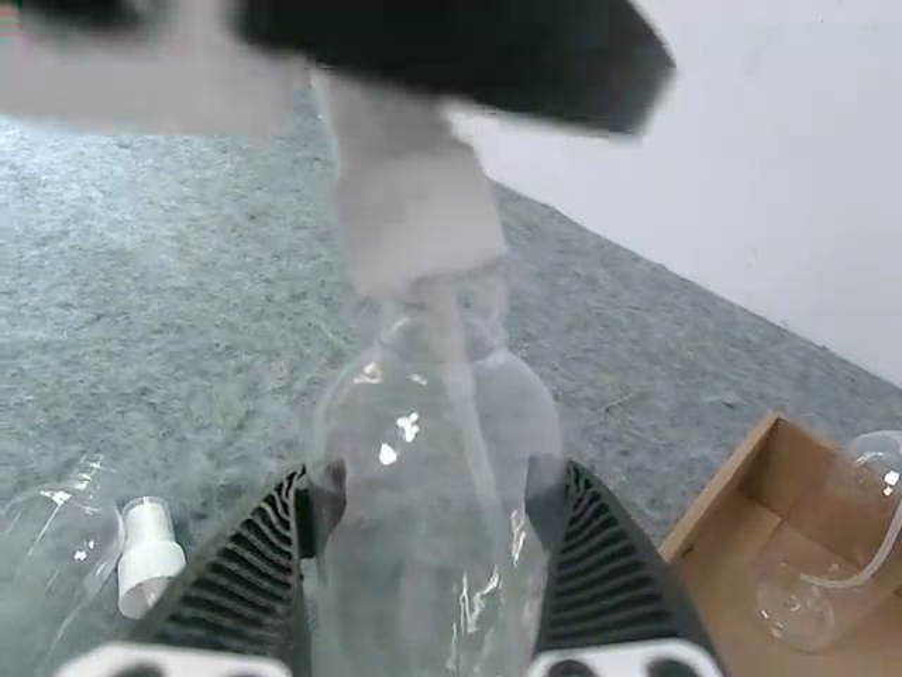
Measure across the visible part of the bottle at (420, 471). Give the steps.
True size ≈ 4.5 cm
Edges: (312, 471), (561, 471)
Apparent size = 561 - 312 = 249 px
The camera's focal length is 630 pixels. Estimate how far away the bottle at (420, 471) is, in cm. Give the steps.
Distance = focal length · true size / apparent size = 630 · 4.5 / 249 = 11.4 cm
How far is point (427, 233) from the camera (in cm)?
9.3
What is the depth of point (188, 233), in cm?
38.7
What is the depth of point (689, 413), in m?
0.353
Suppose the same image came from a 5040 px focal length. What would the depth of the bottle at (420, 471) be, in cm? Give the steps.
Distance = focal length · true size / apparent size = 5040 · 4.5 / 249 = 91.1 cm
